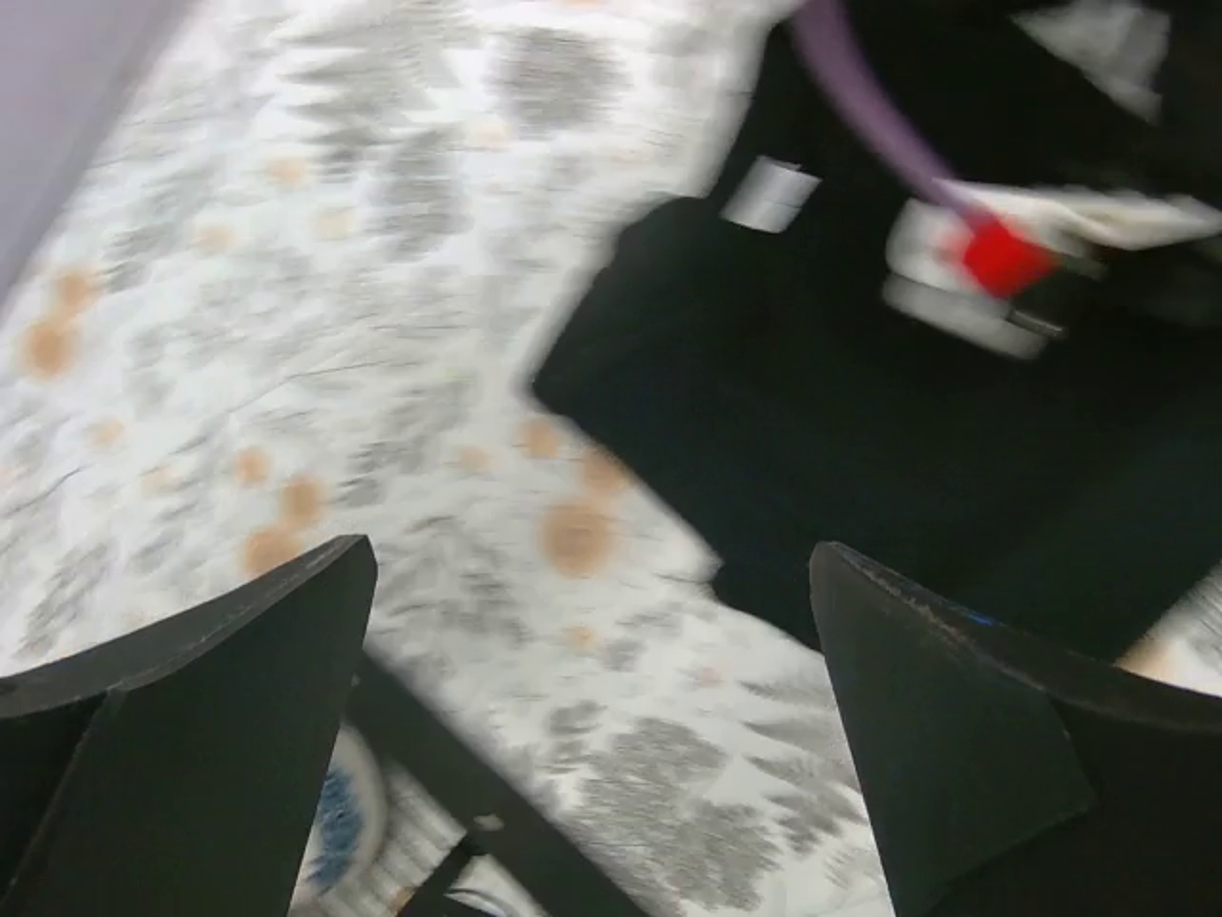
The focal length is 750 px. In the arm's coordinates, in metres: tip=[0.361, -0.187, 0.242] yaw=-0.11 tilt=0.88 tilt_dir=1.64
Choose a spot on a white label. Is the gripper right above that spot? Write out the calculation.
White label: pixel (774, 190)
Where the gripper would land: (694, 495)
Offset right in the picture ≈ 0.037 m
Offset up in the picture ≈ 0.144 m
Picture right, in the arm's axes = (cos(yaw), sin(yaw)) = (cos(-0.11), sin(-0.11)) = (0.994, -0.110)
Picture up, in the arm's axes = (-sin(yaw), cos(yaw)) = (0.110, 0.994)
Move = offset right * picture right + offset up * picture up = 0.037 * (0.994, -0.110) + 0.144 * (0.110, 0.994) = (0.053, 0.139) m
Target = tip + move = (0.361, -0.187) + (0.053, 0.139) = (0.414, -0.048) m
Distance to move = sqrt(0.053^2 + 0.139^2) = 0.149 m
Lined up (within 0.02 m)? 0.149 >= 0.02, so no
